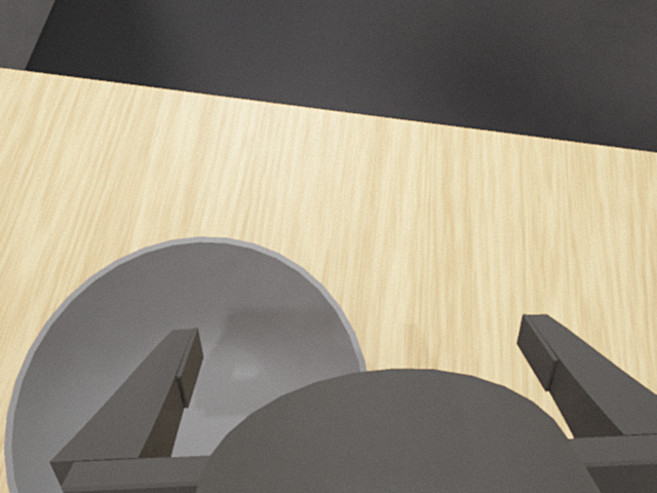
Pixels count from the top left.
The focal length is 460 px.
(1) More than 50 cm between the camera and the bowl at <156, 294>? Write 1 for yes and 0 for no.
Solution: 0
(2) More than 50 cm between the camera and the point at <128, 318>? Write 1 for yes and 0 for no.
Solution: 0
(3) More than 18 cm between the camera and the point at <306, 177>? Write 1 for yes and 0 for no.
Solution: 1
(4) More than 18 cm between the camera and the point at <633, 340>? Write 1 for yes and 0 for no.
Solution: 1
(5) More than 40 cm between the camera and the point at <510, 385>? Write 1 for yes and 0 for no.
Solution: 0
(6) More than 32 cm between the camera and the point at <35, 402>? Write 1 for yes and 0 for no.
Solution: 0
